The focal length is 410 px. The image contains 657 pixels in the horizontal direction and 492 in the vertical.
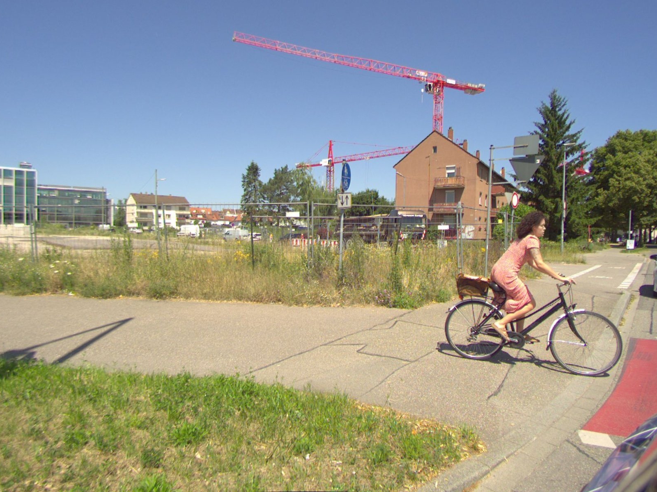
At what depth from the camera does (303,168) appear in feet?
232

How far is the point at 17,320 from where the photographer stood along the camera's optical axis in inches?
242

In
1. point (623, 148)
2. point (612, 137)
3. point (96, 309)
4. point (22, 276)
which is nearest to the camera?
point (96, 309)

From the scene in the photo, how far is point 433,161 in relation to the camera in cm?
4772

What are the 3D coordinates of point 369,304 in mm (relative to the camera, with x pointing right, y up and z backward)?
(771, -1064, -7849)

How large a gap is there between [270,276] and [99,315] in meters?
3.22

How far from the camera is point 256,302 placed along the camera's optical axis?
781cm

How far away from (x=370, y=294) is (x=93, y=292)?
550 cm

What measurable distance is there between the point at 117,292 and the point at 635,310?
10662 mm

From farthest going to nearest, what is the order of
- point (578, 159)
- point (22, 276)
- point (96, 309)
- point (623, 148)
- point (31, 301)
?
point (623, 148) > point (578, 159) > point (22, 276) > point (31, 301) > point (96, 309)

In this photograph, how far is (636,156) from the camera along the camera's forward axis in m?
62.0

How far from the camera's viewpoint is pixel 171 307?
286 inches

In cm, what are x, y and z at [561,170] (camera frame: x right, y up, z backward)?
(2669, 838, -4820)

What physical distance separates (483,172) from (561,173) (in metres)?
11.7

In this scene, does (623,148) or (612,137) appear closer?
(623,148)

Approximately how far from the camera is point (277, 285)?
810 cm

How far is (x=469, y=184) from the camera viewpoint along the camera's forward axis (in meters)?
45.7

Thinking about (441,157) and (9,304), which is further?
(441,157)

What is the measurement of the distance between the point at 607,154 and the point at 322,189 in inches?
1813

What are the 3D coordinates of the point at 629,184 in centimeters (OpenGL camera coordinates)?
(3959, 783, -5576)

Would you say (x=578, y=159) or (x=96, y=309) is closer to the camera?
(x=96, y=309)

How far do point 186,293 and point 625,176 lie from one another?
63.9m

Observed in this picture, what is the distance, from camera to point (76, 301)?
25.1 feet
